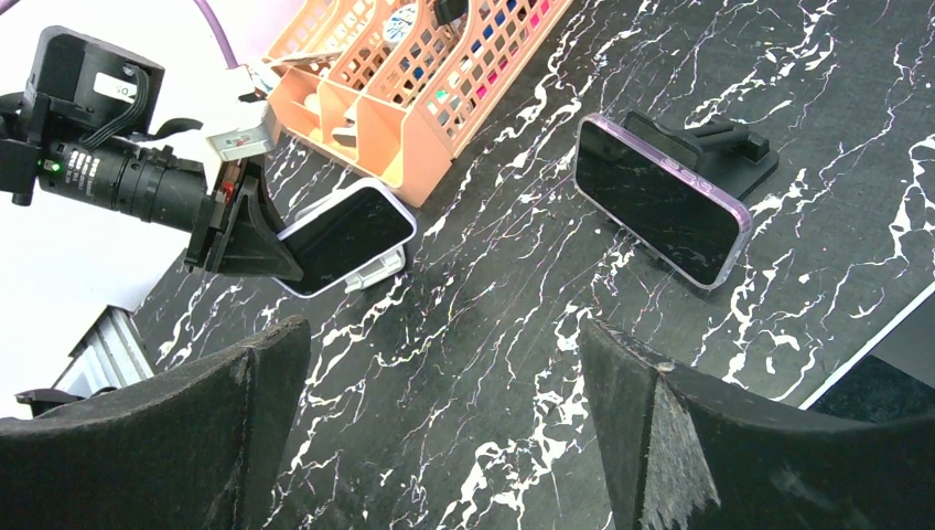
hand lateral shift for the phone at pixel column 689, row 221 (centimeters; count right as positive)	+16.0
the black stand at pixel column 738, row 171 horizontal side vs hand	right
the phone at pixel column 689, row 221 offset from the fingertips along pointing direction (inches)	5.8
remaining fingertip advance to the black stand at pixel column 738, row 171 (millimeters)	220
